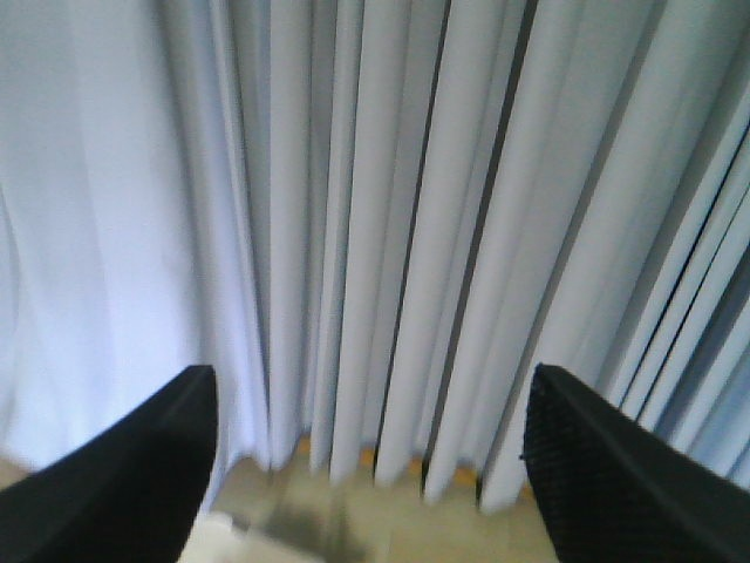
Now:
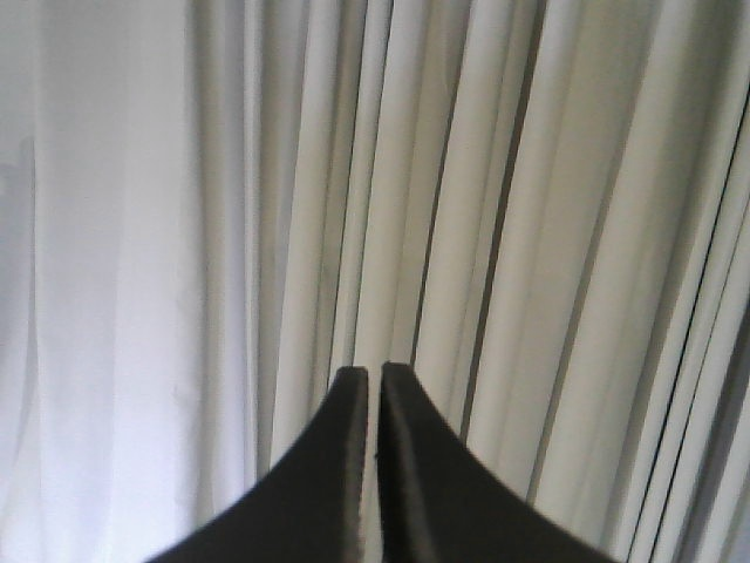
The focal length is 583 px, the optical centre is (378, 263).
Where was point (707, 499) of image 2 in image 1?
[706, 358]
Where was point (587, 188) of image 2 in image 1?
[626, 28]
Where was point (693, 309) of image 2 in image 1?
[727, 172]
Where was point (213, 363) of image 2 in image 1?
[202, 227]
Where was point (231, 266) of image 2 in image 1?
[210, 124]
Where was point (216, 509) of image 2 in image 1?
[220, 361]
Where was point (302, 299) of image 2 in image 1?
[292, 160]
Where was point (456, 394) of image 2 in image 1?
[458, 257]
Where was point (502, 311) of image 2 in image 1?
[512, 174]
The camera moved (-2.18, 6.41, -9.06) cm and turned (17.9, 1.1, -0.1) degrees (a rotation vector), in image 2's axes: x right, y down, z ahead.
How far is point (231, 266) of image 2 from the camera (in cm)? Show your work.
In image 1: (210, 124)
Lens distortion: small
Without the rotation = (210, 124) rotated by (-17.9, -1.1, 0.1) degrees = (202, 308)
Parallax in y = 308 - 266 = 42 px
Pixels from centre = 308 - 263 = 45 px
Depth = (focal length × move down - pixels from centre × move ahead) / parallax = (583 × 6.41 - 45 × (-9.06)) / 42 = (3737.03 - (-407.7)) / 42 = 4144.73 / 42 = 98.7 cm
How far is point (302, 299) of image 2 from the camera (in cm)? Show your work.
In image 1: (292, 160)
Lens distortion: small
Without the rotation = (292, 160) rotated by (-17.9, -1.1, 0.1) degrees = (281, 344)
Parallax in y = 344 - 299 = 45 px
Pixels from centre = 344 - 263 = 81 px
Depth = (focal length × move down - pixels from centre × move ahead) / parallax = (583 × 6.41 - 81 × (-9.06)) / 45 = (3737.03 - (-733.86)) / 45 = 4470.89 / 45 = 99.4 cm
